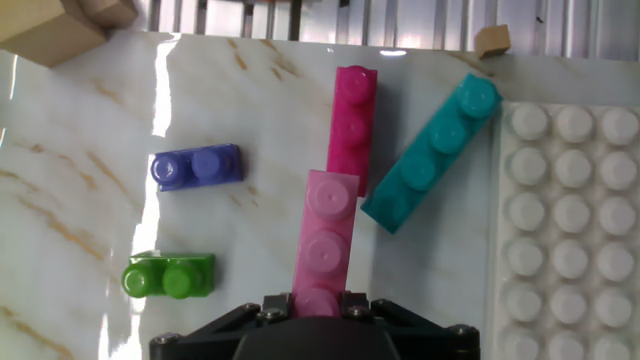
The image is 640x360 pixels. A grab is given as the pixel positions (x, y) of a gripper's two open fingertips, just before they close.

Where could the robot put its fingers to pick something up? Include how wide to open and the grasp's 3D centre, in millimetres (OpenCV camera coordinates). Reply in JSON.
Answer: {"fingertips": [[462, 47], [516, 42]], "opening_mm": 41, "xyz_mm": [131, -103, 358]}

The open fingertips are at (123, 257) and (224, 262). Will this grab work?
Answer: Yes

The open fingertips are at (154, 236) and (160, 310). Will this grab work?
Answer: Yes

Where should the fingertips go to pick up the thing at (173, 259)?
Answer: [[173, 242], [173, 304]]

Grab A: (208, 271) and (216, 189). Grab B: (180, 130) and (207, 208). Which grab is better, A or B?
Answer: B

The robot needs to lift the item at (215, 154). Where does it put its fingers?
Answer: [[198, 136], [206, 199]]

